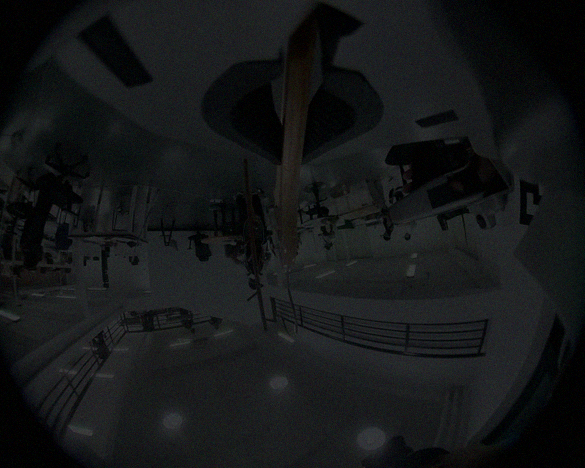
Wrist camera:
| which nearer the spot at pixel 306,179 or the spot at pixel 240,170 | spot at pixel 240,170 |
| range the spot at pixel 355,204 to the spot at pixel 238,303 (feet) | 18.2 |
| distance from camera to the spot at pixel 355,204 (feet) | 14.8 |
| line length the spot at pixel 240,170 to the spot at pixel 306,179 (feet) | 4.3 |
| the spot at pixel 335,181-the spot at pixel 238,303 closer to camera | spot at pixel 335,181 |
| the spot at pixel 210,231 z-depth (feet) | 16.0 |
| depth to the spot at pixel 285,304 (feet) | 15.8 |
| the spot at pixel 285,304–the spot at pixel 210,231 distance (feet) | 13.0 |
